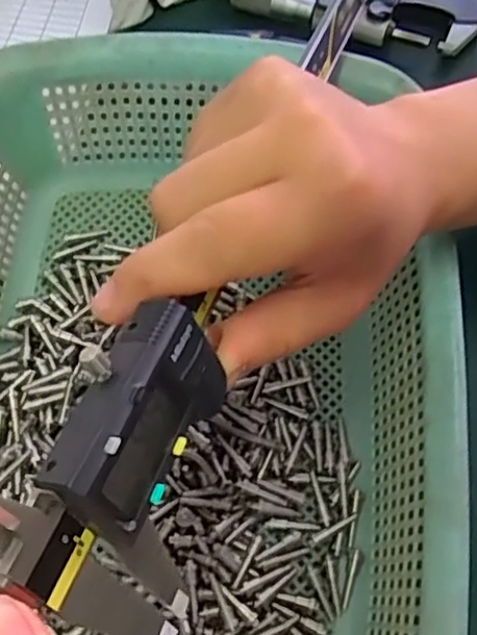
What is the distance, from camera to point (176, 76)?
316 mm

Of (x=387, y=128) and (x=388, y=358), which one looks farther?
(x=388, y=358)

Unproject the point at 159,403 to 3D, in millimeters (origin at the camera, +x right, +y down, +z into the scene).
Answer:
(-20, 22, 174)

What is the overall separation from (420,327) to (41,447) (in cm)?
17.7

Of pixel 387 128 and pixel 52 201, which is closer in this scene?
pixel 387 128

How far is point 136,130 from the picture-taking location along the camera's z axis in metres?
0.344

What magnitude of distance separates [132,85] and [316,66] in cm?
9.4

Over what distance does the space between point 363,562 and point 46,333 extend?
0.588 feet

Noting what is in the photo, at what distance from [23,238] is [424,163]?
21.2cm

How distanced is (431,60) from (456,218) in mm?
184

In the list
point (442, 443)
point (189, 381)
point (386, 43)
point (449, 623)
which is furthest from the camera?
point (386, 43)

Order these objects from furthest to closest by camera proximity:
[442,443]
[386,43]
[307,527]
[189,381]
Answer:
[386,43] → [307,527] → [442,443] → [189,381]

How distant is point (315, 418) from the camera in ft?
1.064

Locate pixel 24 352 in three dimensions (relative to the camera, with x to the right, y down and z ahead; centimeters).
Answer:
(-10.2, 1.7, 32.0)

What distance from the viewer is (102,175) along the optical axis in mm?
361

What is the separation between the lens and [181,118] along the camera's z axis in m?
0.337

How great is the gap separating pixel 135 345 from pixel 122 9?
0.312 meters

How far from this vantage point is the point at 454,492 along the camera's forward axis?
241 millimetres

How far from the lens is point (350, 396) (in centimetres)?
33.8

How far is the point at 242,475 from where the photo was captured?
300mm

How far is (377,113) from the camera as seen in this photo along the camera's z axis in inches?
8.98

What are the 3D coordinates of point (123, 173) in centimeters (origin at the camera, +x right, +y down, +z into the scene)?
(-6.2, -7.7, 36.2)
